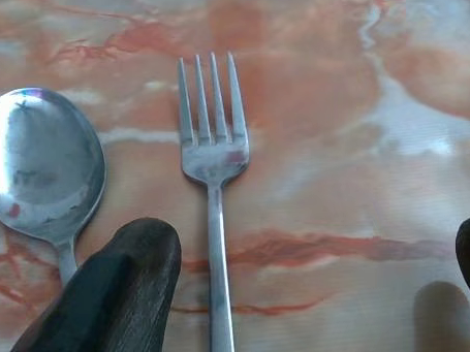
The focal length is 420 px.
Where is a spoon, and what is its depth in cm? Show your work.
Pixel: (39, 168)
Edge pixels: (1, 220), (93, 129)
Size in pixels = √((93 − 1)² + (220 − 129)²) = 129 px
Real size ≈ 4.3 cm
Distance = focal length × real size ÷ size in pixels = 420 × 4.3 ÷ 129 = 14.0 cm
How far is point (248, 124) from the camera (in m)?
0.150
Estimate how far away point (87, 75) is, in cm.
17.6
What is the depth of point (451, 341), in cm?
10.2
